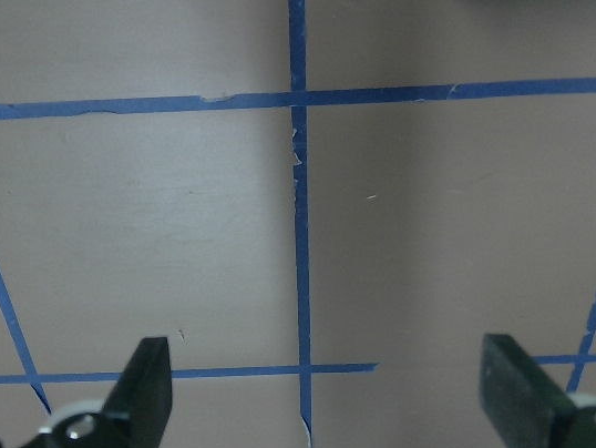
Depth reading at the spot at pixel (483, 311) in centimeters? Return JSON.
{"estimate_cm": 42.2}
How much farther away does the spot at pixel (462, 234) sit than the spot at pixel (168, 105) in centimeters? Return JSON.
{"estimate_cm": 5.2}
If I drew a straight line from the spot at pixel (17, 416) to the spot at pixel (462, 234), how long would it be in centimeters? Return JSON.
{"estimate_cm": 42.0}
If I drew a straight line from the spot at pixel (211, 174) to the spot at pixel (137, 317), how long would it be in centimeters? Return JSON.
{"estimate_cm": 14.0}
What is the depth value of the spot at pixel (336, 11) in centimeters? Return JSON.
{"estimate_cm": 31.2}
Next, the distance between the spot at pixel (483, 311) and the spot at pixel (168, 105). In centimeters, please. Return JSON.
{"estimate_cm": 28.9}
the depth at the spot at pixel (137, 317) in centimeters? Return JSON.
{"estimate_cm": 41.4}
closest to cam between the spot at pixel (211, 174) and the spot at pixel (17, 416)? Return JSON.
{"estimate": "spot at pixel (211, 174)"}
